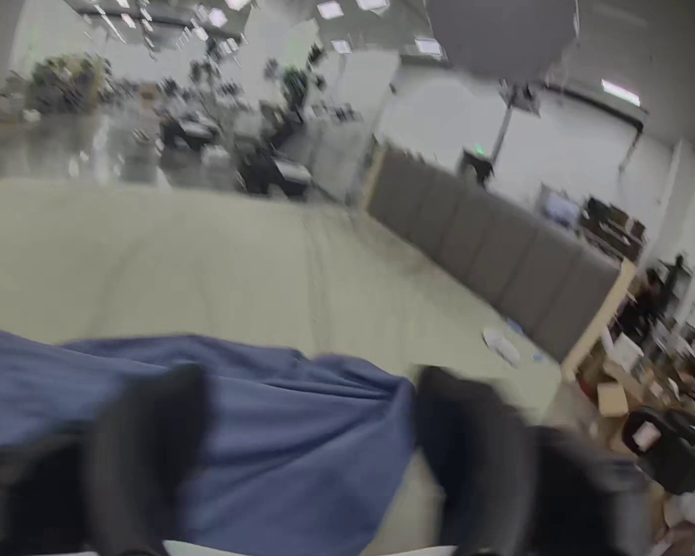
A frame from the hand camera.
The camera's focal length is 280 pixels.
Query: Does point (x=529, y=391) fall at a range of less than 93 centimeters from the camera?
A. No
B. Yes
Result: B
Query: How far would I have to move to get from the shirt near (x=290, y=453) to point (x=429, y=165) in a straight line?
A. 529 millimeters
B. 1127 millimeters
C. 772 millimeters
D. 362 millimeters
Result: B
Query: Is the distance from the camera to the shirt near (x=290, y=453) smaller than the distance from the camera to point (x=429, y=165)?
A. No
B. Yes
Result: B
